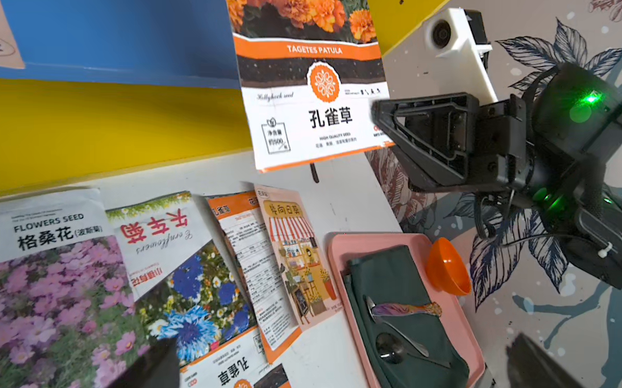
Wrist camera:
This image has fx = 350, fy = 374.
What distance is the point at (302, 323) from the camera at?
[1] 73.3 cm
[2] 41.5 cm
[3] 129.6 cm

2

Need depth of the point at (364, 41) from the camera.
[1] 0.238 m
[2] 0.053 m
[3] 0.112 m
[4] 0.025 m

1

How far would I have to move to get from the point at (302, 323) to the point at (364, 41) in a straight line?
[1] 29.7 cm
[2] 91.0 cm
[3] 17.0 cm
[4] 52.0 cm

1

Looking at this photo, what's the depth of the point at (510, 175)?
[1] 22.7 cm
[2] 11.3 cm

1

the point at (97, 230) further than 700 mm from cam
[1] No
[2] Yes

1

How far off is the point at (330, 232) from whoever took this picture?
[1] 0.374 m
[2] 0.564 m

2

